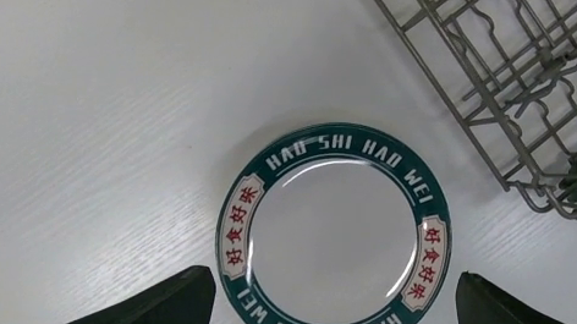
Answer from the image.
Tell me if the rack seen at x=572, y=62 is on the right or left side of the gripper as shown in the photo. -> right
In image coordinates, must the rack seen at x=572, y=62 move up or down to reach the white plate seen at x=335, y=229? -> down
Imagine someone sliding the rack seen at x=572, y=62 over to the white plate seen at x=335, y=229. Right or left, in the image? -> left
